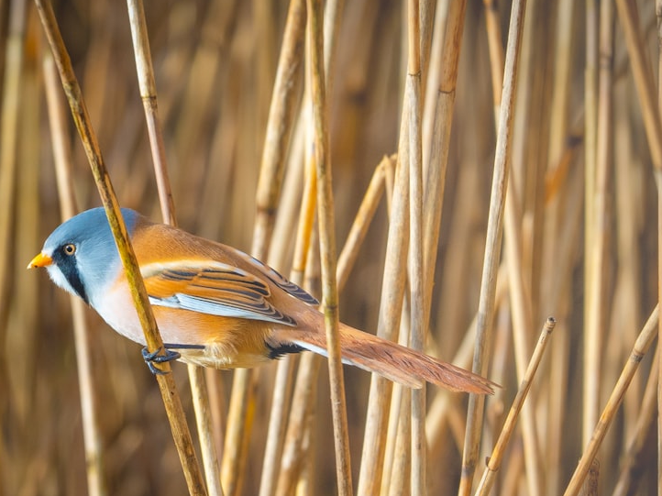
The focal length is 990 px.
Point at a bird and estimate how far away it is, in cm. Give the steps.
Position in the image: (218, 303)
Opposite edges: (42, 248), (493, 391)
Size in pixels = √((493 − 42)² + (391 − 248)²) = 473 px
Physical size ≈ 16.0 cm
Depth = focal length × physical size ÷ size in pixels = 990 × 16.0 ÷ 473 = 33.5 cm
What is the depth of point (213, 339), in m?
0.331
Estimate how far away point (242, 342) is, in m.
0.329
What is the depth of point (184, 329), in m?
0.336
